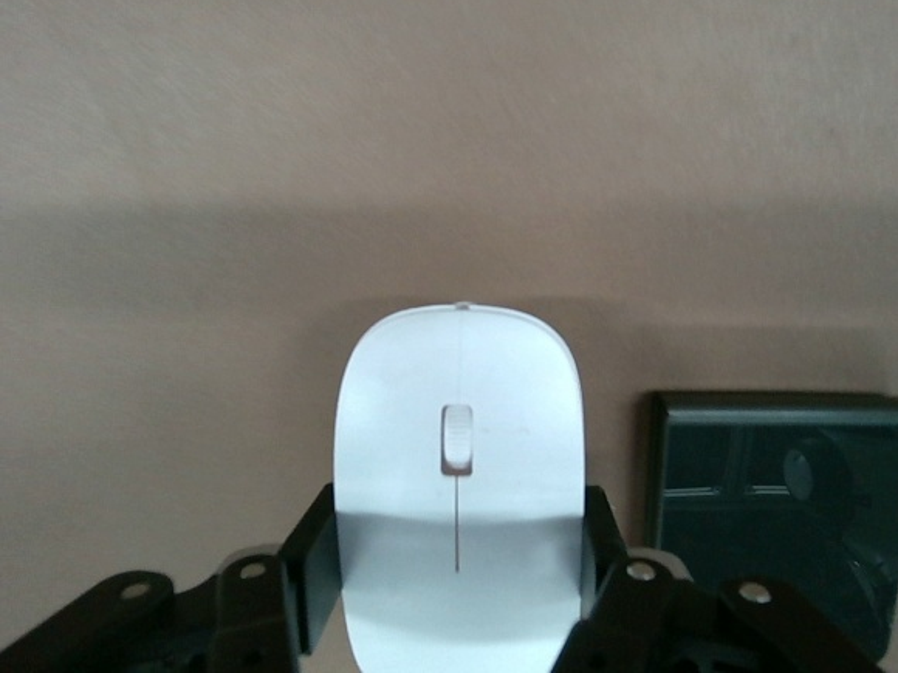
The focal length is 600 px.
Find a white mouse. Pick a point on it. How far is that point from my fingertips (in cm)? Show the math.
Where the fingertips would meet: pixel (462, 535), depth ≈ 16.4 cm
White mouse: pixel (459, 432), depth ≈ 12.8 cm
Ahead = object depth − fingertip depth = 12.8 − 16.4 = -3.6 cm
Right of the fingertips ≈ 0.1 cm
Down from the fingertips ≈ -3.6 cm
Distance = √(ahead² + right² + down²) = √((-3.6)² + 0.1² + (-3.6)²) = 5.1 cm
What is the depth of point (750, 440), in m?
0.164
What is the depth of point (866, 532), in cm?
16.9
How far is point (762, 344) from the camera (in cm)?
17.2
